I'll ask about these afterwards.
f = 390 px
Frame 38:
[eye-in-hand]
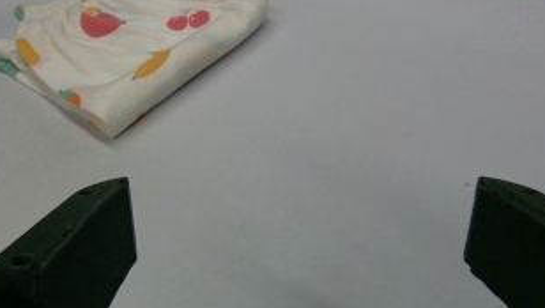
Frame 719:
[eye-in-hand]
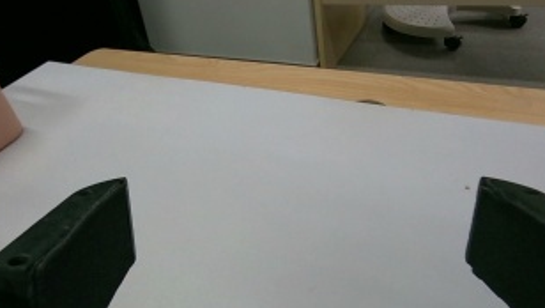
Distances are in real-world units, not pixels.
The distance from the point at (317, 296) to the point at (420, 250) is 7.8cm.
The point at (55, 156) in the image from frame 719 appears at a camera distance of 43.0cm.
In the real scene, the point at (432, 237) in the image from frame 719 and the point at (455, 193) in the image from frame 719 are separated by 4.9cm, point to point.
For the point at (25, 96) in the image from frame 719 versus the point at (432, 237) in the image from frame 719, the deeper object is the point at (25, 96) in the image from frame 719.
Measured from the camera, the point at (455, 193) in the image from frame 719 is 29.8cm away.
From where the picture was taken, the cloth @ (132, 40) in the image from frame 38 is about 26.2cm away.
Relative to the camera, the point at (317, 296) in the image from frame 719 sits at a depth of 25.0cm.
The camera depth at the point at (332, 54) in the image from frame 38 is 26.0cm.
